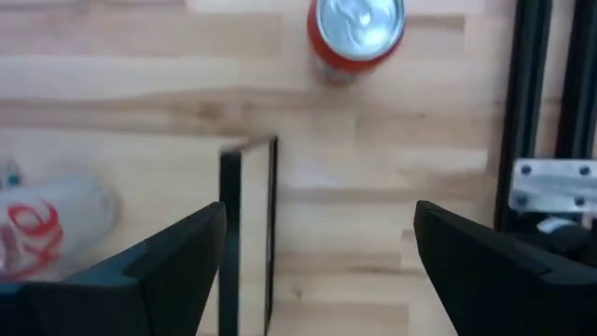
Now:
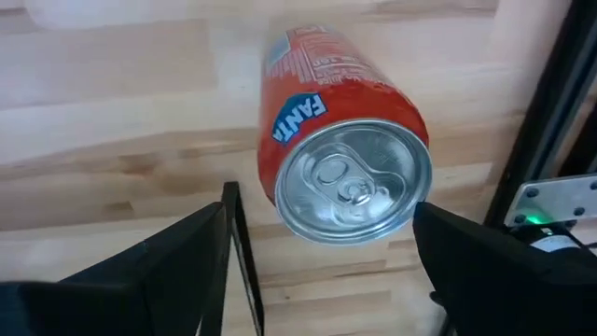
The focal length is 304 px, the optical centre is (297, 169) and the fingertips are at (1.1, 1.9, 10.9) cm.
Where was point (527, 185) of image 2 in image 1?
[519, 162]
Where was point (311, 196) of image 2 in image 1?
[336, 21]
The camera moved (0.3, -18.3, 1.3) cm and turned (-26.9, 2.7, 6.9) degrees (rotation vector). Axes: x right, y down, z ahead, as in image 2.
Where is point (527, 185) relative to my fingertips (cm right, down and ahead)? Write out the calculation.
Same point in image 1: (519, 162)
Lens distortion: small
Corrected for the turn = (519, 162) rotated by (26.9, -2.7, -6.9) degrees = (518, -22)
Parallax in y = -22 - 185 = -207 px
Pixels from centre = -22 - 169 = -191 px
Depth = (focal length * move down - pixels from centre * move ahead) / parallax = (304 * (-18.3) - (-191) * 1.3) / (-207) = (-5563.2 - (-248.3)) / (-207) = -5314.9 / (-207) = 25.7 cm
Right of the camera ~ 19.7 cm
Down from the camera ~ 1.4 cm
From the fingertips = (right, down, depth) - fingertips = (19.7, 1.4, 25.7) - (1.1, 1.9, 10.9) = (18.6, -0.5, 14.8) cm
If I closed now, would that point be between the fingertips? no
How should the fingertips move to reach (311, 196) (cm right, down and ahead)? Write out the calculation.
Same point in image 1: (336, 21)
Lens distortion: small
Corrected for the turn = (336, 21) rotated by (26.9, -2.7, -6.9) degrees = (298, -236)
Parallax in y = -236 - 196 = -432 px
Pixels from centre = -236 - 169 = -405 px
Depth = (focal length * move down - pixels from centre * move ahead) / parallax = (304 * (-18.3) - (-405) * 1.3) / (-432) = (-5563.2 - (-526.5)) / (-432) = -5036.7 / (-432) = 11.7 cm
Right of the camera = (x - centre x) * depth / focal length = (311 - 297) * 11.7 / 304 = 0.5 cm
Down from the camera = (y - centre y) * depth / focal length = (196 - 169) * 11.7 / 304 = 1.0 cm
From the fingertips = (right, down, depth) - fingertips = (0.5, 1.0, 11.7) - (1.1, 1.9, 10.9) = (-0.6, -0.9, 0.8) cm
If I closed now, would that point be between the fingertips? maybe
